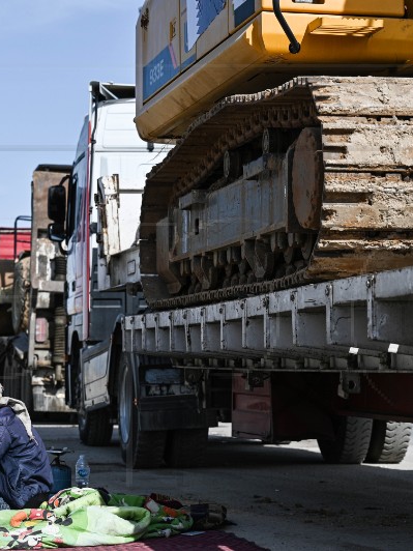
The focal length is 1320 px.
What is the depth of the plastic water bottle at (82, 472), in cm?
852.3
